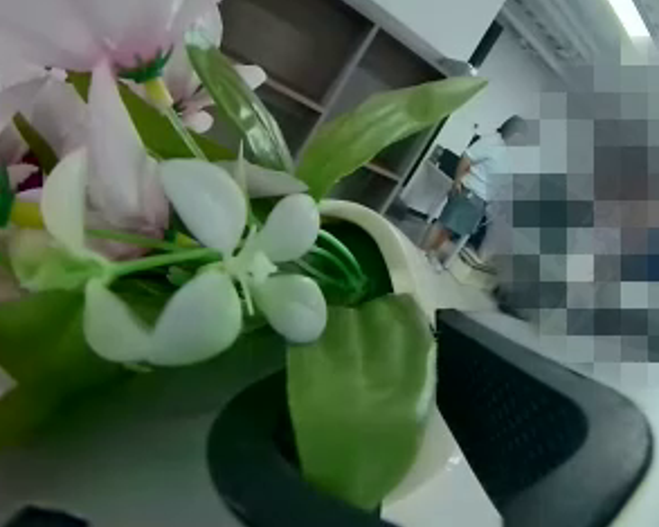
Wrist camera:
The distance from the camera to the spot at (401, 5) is 64.3 cm.
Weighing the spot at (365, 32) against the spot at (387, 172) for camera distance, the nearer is the spot at (365, 32).
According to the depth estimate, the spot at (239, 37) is 63.2 cm from the camera.
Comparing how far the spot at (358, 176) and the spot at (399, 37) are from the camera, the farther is the spot at (358, 176).
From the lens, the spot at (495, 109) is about 333.3 cm away.
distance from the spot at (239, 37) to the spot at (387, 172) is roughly 46.1 cm
